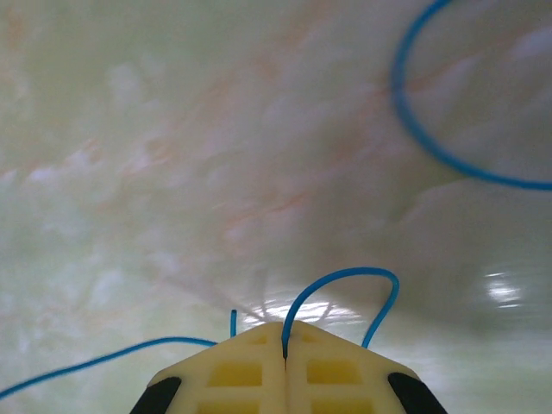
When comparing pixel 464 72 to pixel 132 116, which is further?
pixel 132 116

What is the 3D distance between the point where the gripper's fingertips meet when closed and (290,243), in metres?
0.030

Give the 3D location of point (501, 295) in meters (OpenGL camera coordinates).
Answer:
(0.062, -0.024, -0.092)

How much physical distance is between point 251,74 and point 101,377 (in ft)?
0.494

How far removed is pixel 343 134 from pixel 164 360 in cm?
11.6

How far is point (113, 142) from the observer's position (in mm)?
125

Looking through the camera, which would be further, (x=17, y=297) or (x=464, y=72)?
(x=17, y=297)

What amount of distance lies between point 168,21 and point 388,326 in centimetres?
12.0

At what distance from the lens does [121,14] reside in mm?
113

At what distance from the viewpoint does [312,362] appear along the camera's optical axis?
0.232 ft

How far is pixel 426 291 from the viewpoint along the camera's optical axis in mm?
98

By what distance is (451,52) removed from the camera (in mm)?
84

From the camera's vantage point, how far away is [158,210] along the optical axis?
124 millimetres

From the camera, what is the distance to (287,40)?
0.097 metres

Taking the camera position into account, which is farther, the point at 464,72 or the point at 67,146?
the point at 67,146

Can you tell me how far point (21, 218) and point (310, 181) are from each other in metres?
0.136

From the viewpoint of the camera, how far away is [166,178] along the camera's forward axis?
0.120m

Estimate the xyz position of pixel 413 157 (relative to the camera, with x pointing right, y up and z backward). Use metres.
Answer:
(0.037, 0.014, -0.092)

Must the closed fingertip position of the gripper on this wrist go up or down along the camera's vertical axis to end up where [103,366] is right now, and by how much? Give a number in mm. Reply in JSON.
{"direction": "down", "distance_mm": 37}

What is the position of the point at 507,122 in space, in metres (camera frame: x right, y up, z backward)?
(0.057, 0.021, -0.083)

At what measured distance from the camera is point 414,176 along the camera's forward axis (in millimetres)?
93

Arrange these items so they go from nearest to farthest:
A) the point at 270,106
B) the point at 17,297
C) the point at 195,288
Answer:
the point at 270,106 < the point at 195,288 < the point at 17,297

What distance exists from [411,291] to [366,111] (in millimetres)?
55

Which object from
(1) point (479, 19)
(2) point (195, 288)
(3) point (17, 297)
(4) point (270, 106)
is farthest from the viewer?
(3) point (17, 297)

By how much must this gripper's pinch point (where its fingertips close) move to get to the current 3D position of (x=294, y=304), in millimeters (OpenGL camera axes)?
(4, 5, -18)

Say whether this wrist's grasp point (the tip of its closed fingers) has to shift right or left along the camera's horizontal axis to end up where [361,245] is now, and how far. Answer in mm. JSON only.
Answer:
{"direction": "right", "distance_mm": 24}
